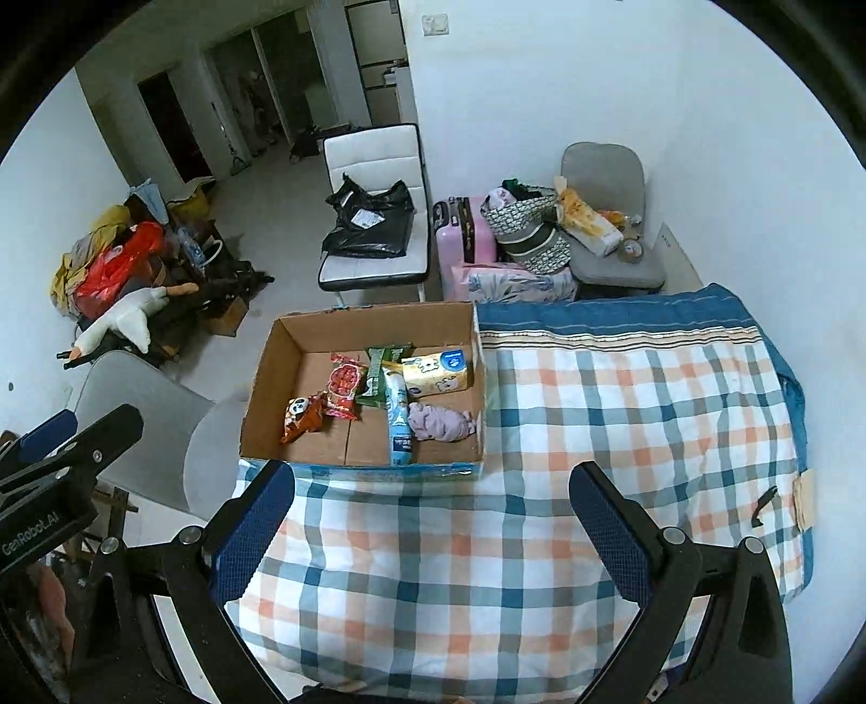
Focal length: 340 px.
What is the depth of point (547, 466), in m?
0.448
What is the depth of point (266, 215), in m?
2.392
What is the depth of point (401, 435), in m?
0.456
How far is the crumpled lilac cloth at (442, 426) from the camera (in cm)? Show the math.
Physical span ~ 4.8 cm
Endpoints: (441, 441), (444, 407)
Apparent span = sqrt((444 - 441)**2 + (441 - 407)**2) = 34 px
Depth = focal length * physical span / apparent span = 340 * 4.8 / 34 = 48.0 cm
